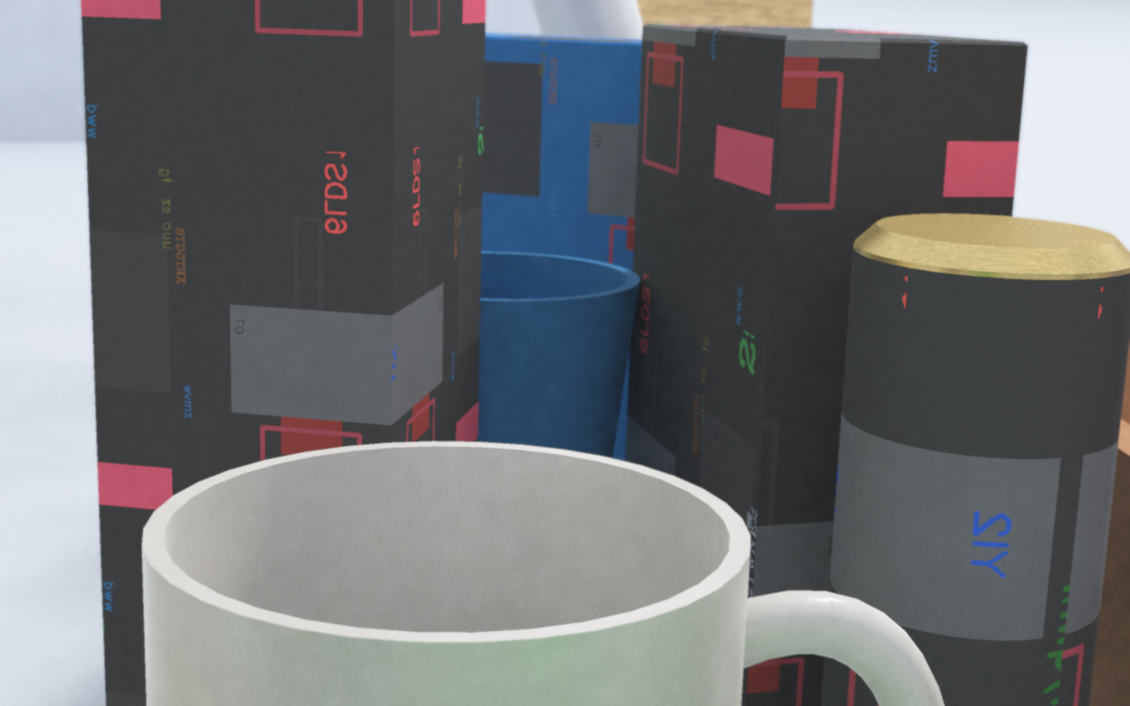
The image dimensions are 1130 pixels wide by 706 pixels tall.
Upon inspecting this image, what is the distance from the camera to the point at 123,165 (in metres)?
0.314

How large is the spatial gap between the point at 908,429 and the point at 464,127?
12.2 cm

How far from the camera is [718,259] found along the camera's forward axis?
0.375 m

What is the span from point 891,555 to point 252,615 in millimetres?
145

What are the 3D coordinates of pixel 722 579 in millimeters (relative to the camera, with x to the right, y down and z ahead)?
(21, 31, 218)

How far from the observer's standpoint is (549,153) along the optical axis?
1.626 ft

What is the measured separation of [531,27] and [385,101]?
5.540 ft

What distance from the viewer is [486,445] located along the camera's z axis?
279 mm

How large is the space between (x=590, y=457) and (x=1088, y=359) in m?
0.094

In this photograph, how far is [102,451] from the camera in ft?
1.077

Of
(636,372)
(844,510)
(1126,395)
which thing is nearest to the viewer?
(844,510)

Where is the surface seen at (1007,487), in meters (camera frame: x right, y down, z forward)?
(0.081, 0.025, 0.293)

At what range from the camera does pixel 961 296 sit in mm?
287

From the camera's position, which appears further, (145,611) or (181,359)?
(181,359)

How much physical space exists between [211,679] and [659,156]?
0.781 ft

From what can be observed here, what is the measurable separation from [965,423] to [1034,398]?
0.013m

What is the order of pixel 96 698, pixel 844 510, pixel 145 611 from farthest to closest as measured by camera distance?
pixel 96 698, pixel 844 510, pixel 145 611

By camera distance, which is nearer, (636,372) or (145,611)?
(145,611)

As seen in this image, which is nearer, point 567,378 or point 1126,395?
point 567,378

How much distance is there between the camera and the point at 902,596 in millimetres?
304

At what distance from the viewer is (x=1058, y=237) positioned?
0.301 meters

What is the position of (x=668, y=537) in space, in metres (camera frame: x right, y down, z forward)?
(0.017, 0.030, 0.262)

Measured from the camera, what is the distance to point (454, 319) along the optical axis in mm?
358
